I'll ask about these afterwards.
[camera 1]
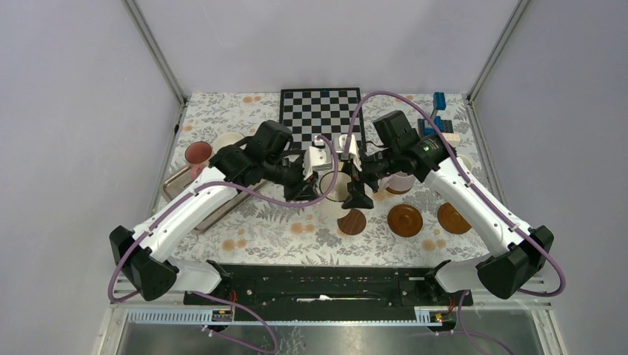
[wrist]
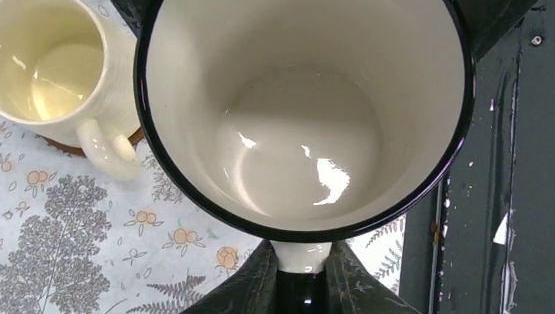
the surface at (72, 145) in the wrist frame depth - 35 cm
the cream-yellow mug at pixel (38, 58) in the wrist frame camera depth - 37 cm
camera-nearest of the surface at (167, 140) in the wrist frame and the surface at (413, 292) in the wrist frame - The surface at (167, 140) in the wrist frame
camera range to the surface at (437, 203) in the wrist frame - 38 cm
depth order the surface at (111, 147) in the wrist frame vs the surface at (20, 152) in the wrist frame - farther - The surface at (20, 152) in the wrist frame
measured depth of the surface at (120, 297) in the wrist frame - 37 cm
